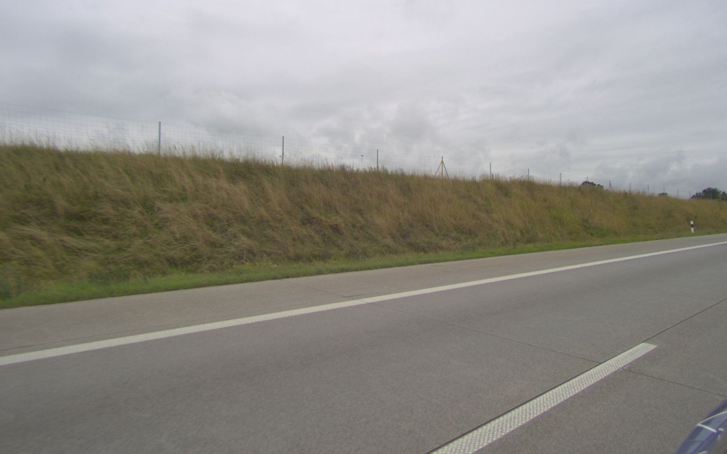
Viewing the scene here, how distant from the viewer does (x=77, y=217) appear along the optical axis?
11713 millimetres

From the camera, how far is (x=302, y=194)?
17.4 m

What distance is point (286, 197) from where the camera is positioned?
16.1 m

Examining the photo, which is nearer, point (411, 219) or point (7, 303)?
point (7, 303)

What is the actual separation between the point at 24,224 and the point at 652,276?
15.1 metres

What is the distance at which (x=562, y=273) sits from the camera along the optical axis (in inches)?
409

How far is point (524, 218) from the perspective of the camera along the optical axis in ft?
80.2

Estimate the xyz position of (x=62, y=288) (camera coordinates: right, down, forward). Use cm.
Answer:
(-517, 101, 748)

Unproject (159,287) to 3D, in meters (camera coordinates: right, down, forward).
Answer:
(-3.79, 1.09, 8.11)

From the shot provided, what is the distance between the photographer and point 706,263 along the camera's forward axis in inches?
495

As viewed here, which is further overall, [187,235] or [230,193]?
[230,193]

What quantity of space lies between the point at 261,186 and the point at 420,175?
403 inches

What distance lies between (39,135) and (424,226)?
1446 centimetres

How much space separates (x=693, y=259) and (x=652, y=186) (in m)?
40.4

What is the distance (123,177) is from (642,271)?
14.8 meters

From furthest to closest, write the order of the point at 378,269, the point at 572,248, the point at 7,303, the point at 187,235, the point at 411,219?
the point at 411,219, the point at 572,248, the point at 187,235, the point at 378,269, the point at 7,303

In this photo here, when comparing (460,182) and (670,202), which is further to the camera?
(670,202)

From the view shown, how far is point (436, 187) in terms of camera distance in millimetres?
23324

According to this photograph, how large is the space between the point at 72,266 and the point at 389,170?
15.0 meters

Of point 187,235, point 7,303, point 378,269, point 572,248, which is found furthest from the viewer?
point 572,248

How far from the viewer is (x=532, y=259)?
521 inches

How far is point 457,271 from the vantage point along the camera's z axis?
35.2 ft

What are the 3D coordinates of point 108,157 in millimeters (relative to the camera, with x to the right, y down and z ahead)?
(-8483, -2239, 14341)
